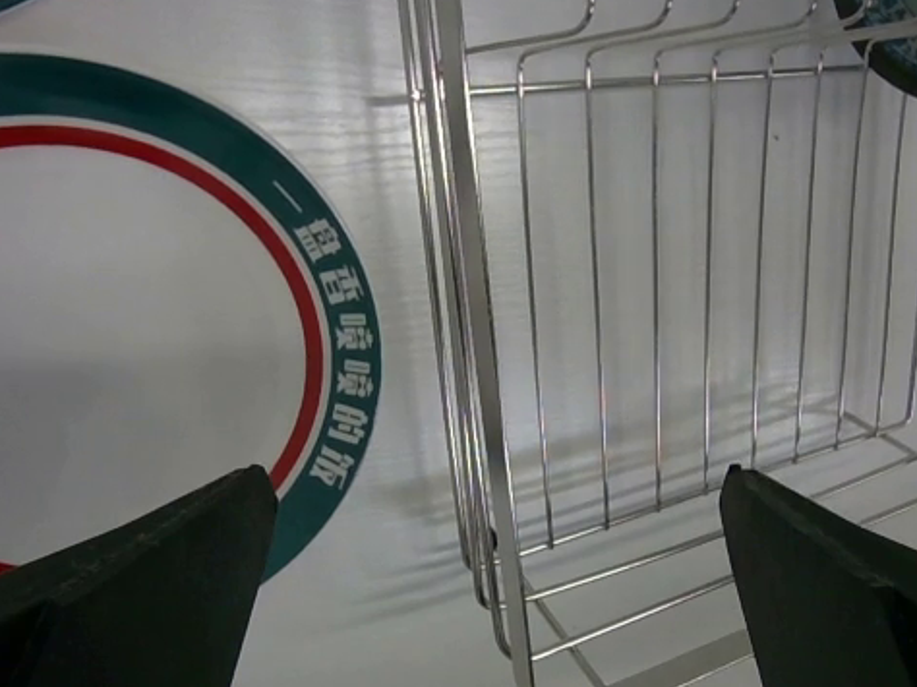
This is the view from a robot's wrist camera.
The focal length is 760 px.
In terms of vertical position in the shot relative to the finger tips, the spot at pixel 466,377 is further up.
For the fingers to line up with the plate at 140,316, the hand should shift 12.6 centimeters to the left.
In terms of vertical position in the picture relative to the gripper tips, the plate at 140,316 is further up.
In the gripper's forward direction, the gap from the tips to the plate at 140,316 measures 10.6 centimeters.
